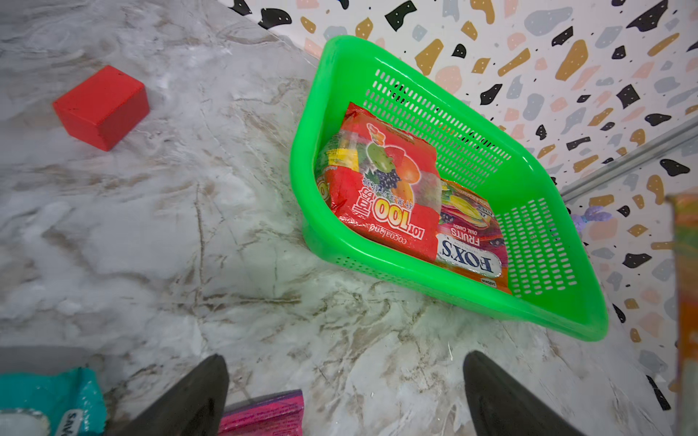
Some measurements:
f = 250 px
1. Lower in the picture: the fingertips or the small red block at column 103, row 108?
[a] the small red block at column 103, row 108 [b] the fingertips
b
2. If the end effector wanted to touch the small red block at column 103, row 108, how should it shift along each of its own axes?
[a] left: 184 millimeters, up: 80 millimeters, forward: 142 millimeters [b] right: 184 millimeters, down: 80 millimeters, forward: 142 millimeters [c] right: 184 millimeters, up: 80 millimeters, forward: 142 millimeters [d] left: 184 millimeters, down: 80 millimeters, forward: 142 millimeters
a
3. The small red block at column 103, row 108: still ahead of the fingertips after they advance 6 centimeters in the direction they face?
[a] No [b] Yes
b
